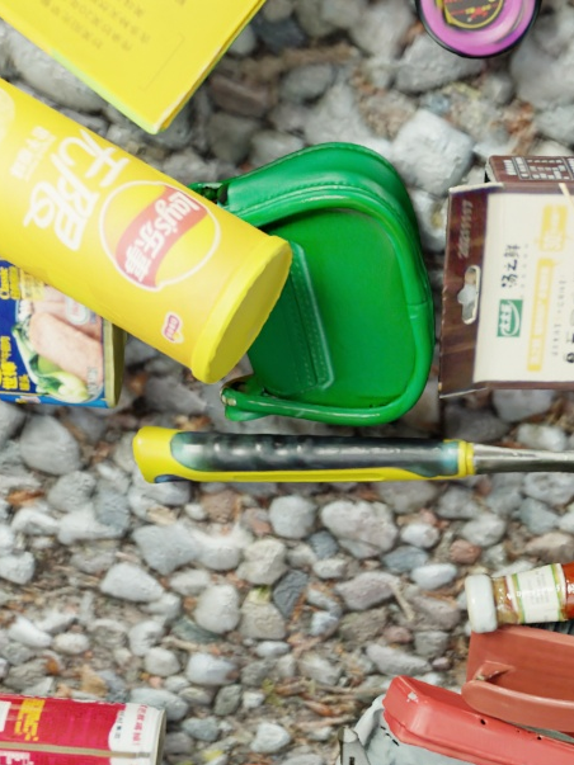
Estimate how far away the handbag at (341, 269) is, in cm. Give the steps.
Edge pixels: (331, 142), (331, 424)
Actual size ≈ 14.0 cm
Size in the image = 424 - 142 = 282 px
Focal length ≈ 1170 px
Depth = focal length · actual size / size in the image = 1170 · 14.0 / 282 = 58.1 cm
